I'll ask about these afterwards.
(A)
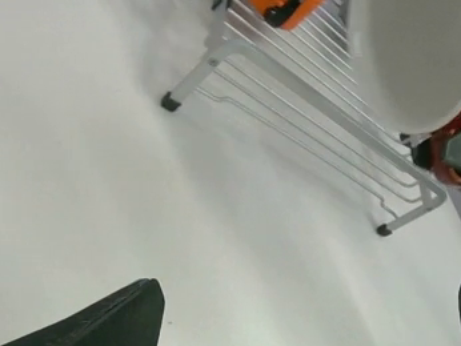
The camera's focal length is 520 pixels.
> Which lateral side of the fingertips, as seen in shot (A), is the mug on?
Right
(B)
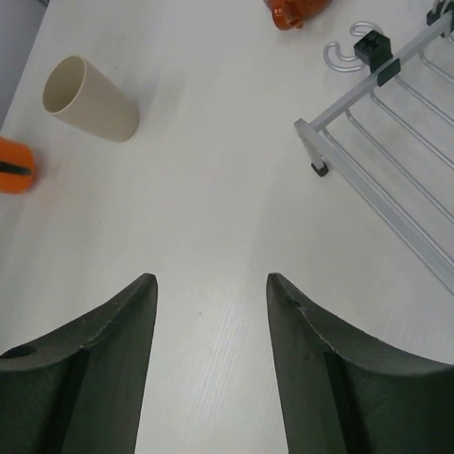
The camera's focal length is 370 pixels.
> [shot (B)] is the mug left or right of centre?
Left
